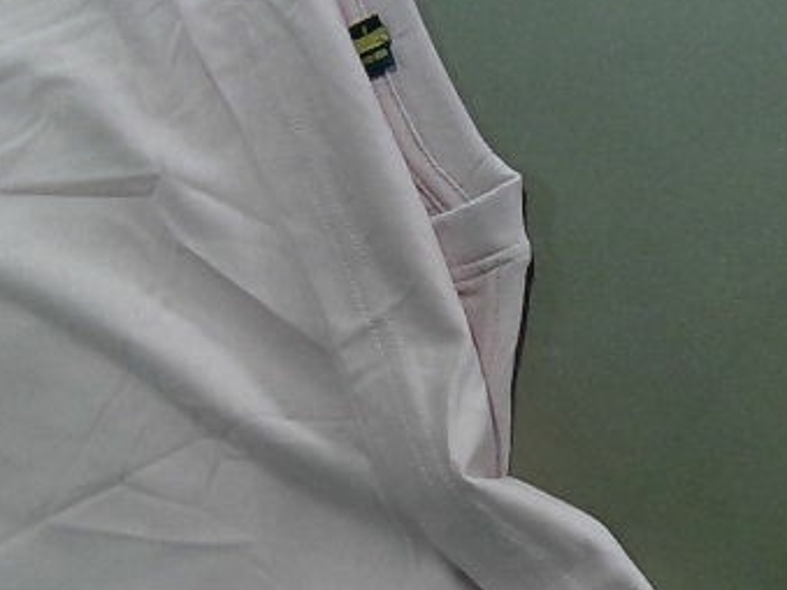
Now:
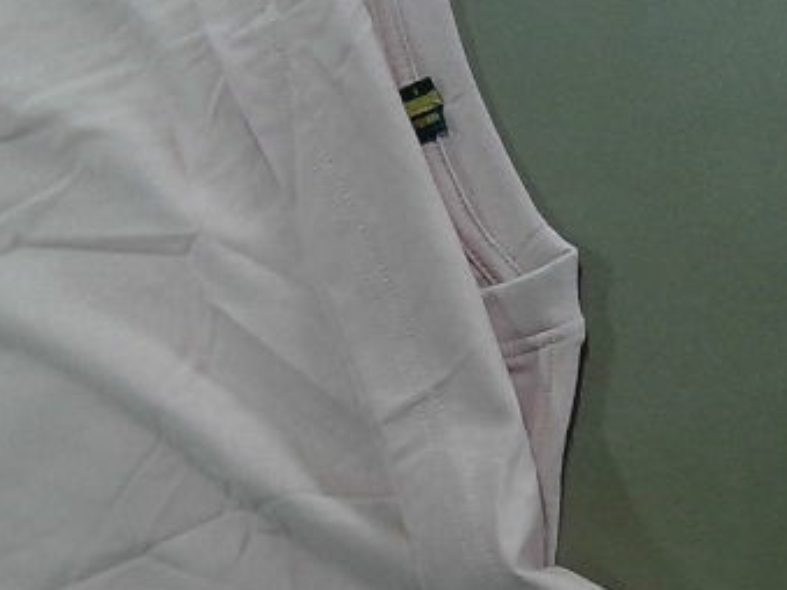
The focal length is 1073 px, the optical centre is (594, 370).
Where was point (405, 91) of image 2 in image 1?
[354, 29]
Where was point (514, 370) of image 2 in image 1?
[463, 293]
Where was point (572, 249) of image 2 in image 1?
[516, 175]
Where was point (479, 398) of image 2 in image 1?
[430, 320]
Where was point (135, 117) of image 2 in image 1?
[98, 64]
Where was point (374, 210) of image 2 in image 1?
[327, 144]
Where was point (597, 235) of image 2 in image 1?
[540, 161]
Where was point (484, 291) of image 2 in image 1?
[433, 219]
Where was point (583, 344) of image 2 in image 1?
[529, 266]
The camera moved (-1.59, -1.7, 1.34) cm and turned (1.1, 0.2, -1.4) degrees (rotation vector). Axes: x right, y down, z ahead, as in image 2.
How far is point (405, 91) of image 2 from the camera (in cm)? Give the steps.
Match in image 1: (354, 29)
Lens distortion: small
With the camera's turn undone = (354, 29) rotated by (-1.1, -0.2, 1.4) degrees = (360, 46)
Parallax in x = 360 - 405 = -45 px
Pixels from centre = 360 - 594 = -234 px
Depth = (focal length * move right - pixels from centre * move ahead) / parallax = (1073 * (-1.59) - (-234) * 1.34) / (-45) = (-1706.07 - (-313.56)) / (-45) = -1392.51 / (-45) = 30.9 cm
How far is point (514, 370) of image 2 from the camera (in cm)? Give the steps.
Match in image 1: (463, 293)
Lens distortion: small
With the camera's turn undone = (463, 293) rotated by (-1.1, -0.2, 1.4) degrees = (461, 310)
Parallax in y = 310 - 370 = -60 px
Pixels from centre = 310 - 370 = -60 px
Depth = (focal length * move down - pixels from centre * move ahead) / parallax = (1073 * (-1.7) - (-60) * 1.34) / (-60) = (-1824.1 - (-80.4)) / (-60) = -1743.7 / (-60) = 29.1 cm
